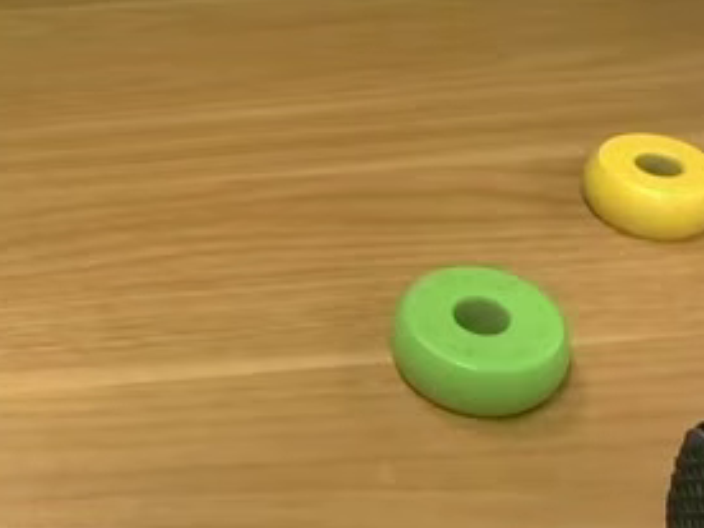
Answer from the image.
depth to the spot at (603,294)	36.0cm.
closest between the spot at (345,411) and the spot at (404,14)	The spot at (345,411).
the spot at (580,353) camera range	33.6cm.
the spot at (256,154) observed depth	41.6cm.
